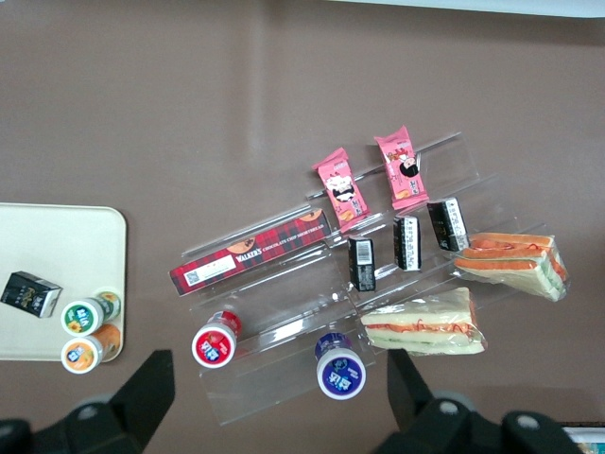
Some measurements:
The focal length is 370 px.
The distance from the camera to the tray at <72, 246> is 0.617 m.
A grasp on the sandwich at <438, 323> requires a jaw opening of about 0.071 m.
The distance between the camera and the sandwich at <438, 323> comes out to 0.414 m.
